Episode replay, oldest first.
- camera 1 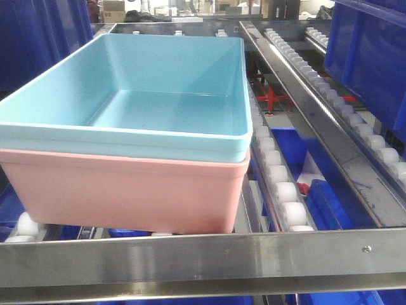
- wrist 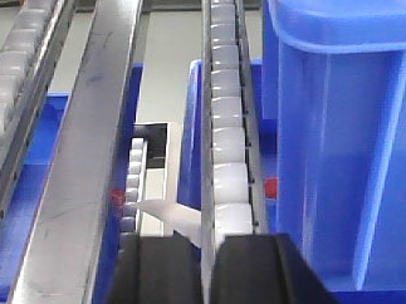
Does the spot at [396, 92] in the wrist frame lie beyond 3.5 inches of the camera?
yes

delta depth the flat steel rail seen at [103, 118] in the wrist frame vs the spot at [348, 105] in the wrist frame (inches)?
7.2

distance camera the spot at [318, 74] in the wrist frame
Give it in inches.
9.0

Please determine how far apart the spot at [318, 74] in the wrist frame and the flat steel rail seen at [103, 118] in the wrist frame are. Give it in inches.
8.6

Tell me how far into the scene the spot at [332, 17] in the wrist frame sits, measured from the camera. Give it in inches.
7.8

